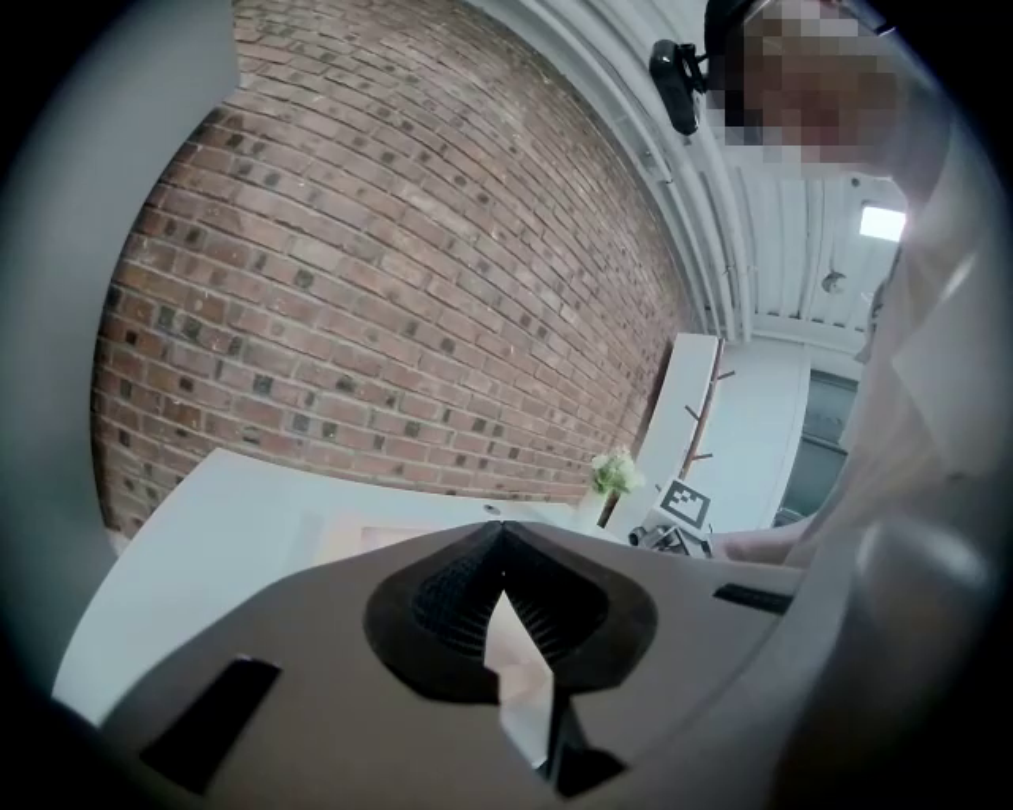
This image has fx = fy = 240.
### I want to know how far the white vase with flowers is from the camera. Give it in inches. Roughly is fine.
24 in

